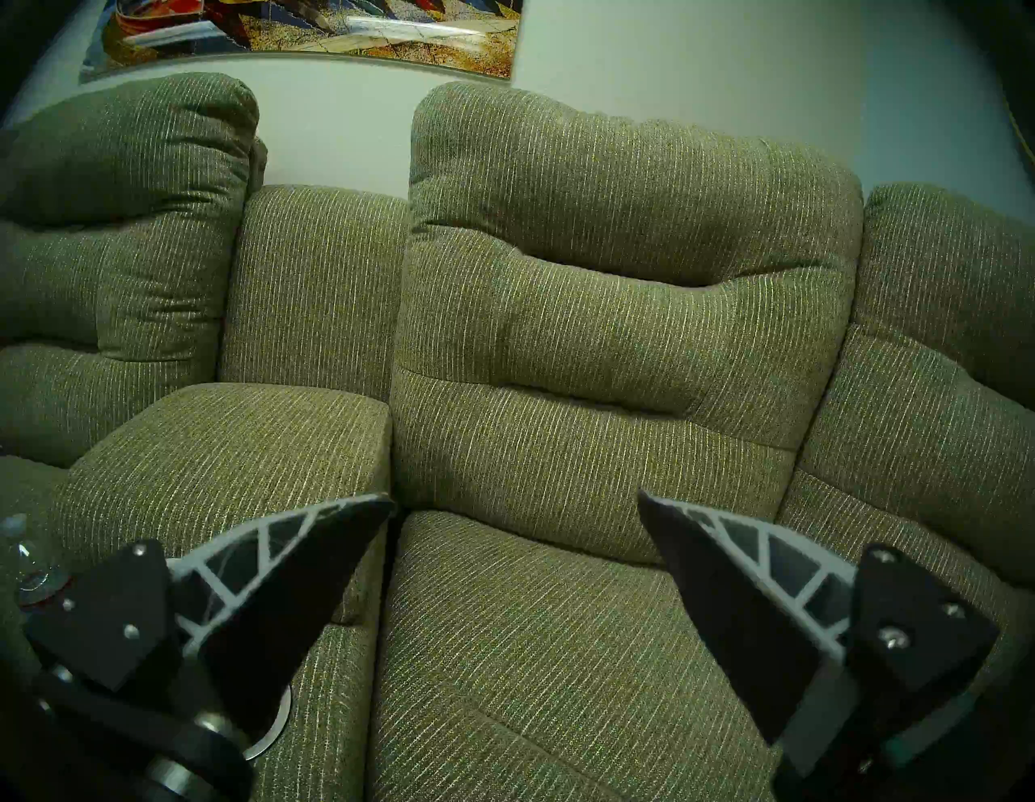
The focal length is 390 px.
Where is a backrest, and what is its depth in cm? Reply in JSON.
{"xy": [623, 313], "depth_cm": 53.2}
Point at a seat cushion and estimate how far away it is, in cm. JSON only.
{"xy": [544, 672], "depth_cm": 35.2}
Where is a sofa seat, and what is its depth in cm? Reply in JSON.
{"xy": [213, 458], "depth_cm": 34.6}
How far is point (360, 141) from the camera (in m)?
0.83
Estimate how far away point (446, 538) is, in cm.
53.8
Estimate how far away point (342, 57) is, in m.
0.76
